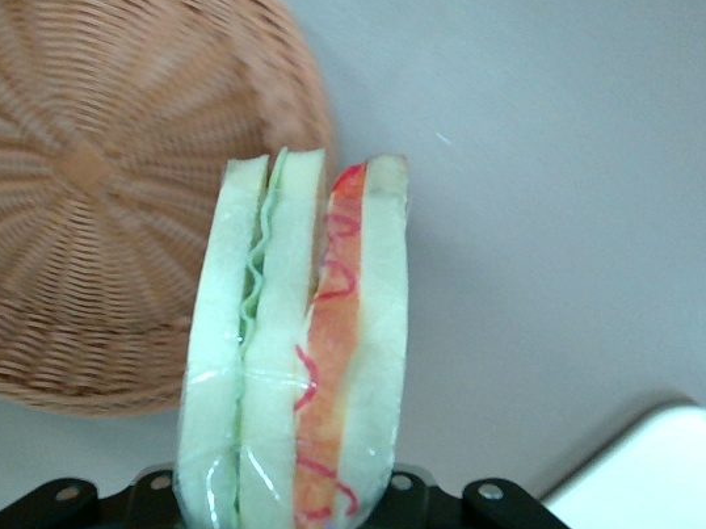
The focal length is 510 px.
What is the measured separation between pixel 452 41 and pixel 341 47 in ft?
0.206

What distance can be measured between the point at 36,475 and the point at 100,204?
233 mm

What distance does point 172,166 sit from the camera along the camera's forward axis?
0.302 metres

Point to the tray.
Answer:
[671, 491]

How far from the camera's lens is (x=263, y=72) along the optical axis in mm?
272

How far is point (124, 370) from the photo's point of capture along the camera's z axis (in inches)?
12.48

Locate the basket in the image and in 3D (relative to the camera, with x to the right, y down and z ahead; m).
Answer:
[67,175], at (-0.175, -0.055, 0.304)

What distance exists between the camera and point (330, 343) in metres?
0.108

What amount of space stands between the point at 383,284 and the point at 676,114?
28.1 centimetres

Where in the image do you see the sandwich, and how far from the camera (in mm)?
(297, 347), 108 mm

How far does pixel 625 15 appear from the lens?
11.46 inches

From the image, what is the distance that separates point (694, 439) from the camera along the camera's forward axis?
374mm

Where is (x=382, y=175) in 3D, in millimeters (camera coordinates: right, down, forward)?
(8, -24, 141)

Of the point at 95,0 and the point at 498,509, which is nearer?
the point at 498,509

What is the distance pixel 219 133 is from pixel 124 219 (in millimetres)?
83

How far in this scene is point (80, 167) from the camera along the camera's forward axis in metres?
0.303

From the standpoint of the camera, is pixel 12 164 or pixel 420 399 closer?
pixel 12 164

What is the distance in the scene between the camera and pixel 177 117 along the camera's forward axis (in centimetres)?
29.3

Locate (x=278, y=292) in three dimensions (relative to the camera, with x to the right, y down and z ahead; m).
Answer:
(-0.017, 0.006, 0.115)
